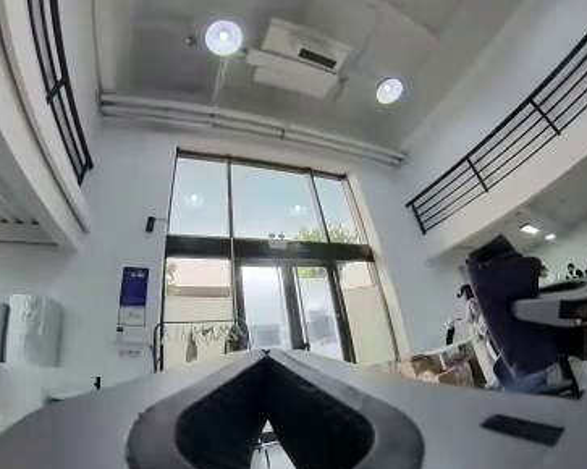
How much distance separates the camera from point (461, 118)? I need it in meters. approx. 4.184 m
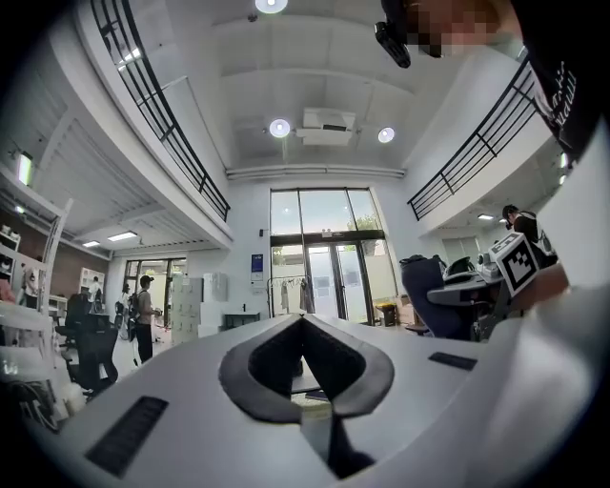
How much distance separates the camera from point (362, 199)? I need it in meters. approx. 4.597 m
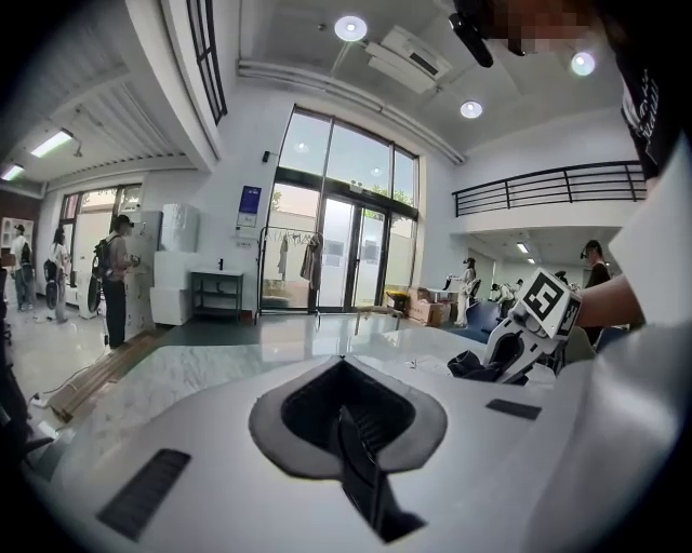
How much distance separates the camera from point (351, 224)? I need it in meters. approx. 3.221 m
